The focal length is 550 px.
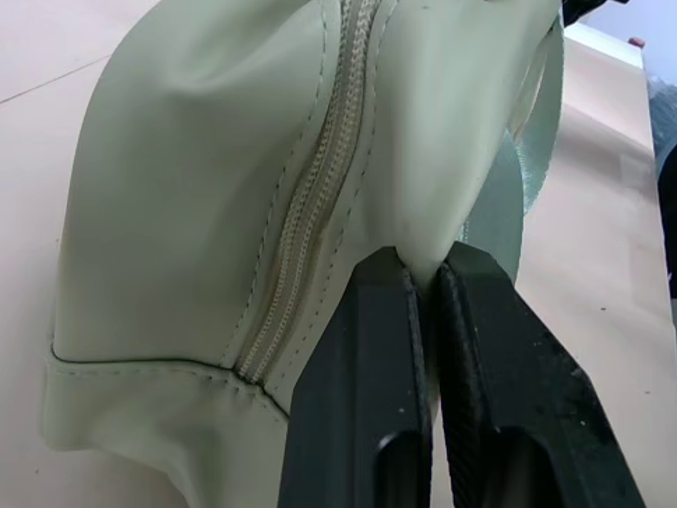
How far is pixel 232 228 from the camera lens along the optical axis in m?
0.111

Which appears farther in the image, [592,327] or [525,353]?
[592,327]

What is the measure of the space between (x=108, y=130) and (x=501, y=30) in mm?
82

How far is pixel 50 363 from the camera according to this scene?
128mm

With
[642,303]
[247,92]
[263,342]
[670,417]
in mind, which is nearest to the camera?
[247,92]

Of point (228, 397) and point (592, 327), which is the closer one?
point (228, 397)

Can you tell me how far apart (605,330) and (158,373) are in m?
0.246

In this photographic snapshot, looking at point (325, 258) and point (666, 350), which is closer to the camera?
point (325, 258)

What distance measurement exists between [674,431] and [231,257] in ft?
0.786

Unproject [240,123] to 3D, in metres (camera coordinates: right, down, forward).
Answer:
(-0.018, -0.024, 0.102)

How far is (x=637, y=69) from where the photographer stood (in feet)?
2.154

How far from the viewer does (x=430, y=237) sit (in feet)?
0.282

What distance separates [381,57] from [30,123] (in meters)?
0.254

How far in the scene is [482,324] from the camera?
2.69 inches

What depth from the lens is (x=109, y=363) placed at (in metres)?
0.125

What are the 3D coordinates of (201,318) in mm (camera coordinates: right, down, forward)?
(-29, 14, 119)

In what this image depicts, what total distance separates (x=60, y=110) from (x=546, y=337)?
307mm

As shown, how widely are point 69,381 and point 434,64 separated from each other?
10.4 centimetres

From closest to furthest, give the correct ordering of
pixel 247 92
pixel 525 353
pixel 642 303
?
pixel 525 353, pixel 247 92, pixel 642 303

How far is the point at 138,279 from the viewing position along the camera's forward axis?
4.51 inches

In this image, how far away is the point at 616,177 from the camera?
1.380 feet

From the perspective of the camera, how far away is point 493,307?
2.77 inches

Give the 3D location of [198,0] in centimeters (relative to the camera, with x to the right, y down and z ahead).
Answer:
(-2.7, -5.0, 10.8)
